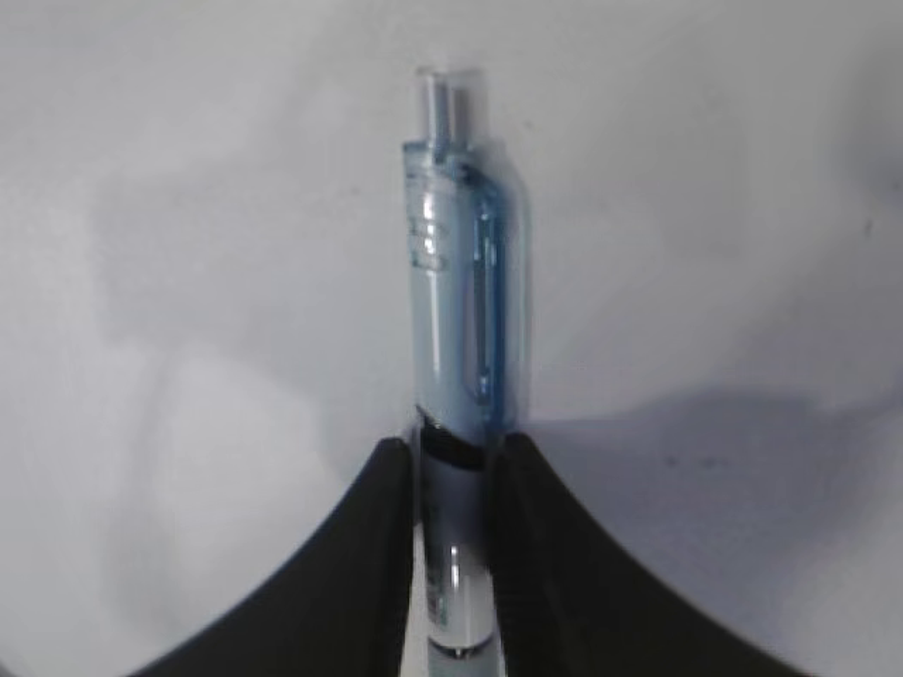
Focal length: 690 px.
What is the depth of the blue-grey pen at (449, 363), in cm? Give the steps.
Real size ≈ 1.5 cm
Edges: (415, 365), (504, 361)
Apparent size = √((504 − 415)² + (365 − 361)²) = 89 px
Depth = focal length × real size ÷ apparent size = 690 × 1.5 ÷ 89 = 11.6 cm
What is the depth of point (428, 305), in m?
0.110
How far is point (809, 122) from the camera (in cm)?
10.5
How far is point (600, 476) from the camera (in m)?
0.119
